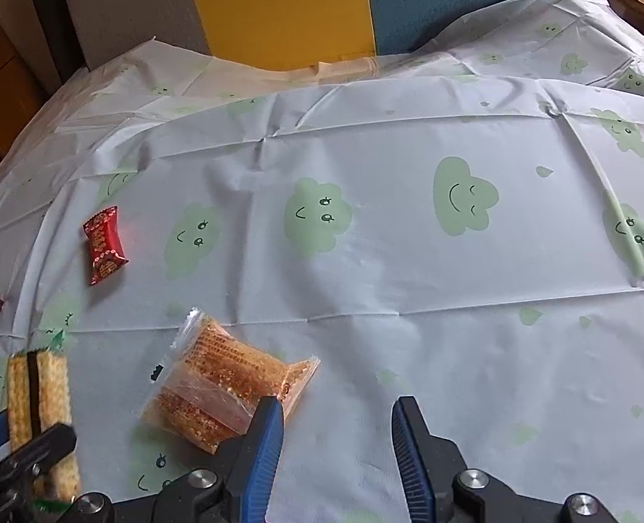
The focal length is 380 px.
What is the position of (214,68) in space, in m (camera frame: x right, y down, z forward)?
(-0.226, -0.412, 0.706)

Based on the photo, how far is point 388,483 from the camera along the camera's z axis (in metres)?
0.15

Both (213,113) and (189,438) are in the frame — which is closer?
(189,438)

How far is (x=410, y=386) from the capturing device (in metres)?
0.17

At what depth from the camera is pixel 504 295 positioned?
0.627 feet

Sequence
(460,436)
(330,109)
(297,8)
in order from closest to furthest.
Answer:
(460,436)
(330,109)
(297,8)

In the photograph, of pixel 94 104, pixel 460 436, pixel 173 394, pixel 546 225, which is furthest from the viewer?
pixel 94 104

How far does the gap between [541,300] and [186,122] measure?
1.171 feet

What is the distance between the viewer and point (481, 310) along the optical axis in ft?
0.62

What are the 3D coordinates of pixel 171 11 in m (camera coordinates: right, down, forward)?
(-0.349, -0.592, 0.695)

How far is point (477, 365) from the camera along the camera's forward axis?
17.3cm

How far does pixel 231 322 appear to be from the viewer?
21.7cm

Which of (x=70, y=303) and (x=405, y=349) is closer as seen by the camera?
(x=405, y=349)

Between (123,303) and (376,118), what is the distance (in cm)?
24.1

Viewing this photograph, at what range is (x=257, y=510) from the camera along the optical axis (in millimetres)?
70

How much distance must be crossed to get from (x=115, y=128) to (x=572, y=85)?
1.774ft

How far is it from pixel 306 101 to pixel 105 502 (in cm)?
33.6

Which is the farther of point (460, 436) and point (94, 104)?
point (94, 104)

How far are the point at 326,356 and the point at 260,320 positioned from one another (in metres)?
0.05

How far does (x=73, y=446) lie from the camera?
0.16 metres

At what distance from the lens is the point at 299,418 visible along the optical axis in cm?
17.7

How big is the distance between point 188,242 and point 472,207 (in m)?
0.20

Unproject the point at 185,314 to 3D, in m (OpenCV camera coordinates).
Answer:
(-0.087, 0.032, 0.228)
